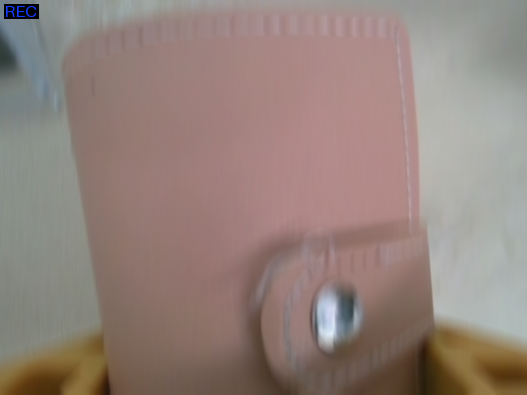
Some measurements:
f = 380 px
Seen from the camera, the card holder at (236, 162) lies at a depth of 5.9 centimeters.
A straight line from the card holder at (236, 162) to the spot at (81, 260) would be 13.4 centimeters long.
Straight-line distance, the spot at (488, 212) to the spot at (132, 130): 19.9 centimeters.
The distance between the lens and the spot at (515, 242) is 19.9 centimeters.
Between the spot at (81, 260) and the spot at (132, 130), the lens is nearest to the spot at (132, 130).
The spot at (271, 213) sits 5.9 centimeters from the camera.
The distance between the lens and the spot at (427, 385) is 7.6 centimeters.
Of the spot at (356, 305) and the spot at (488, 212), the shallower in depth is the spot at (356, 305).
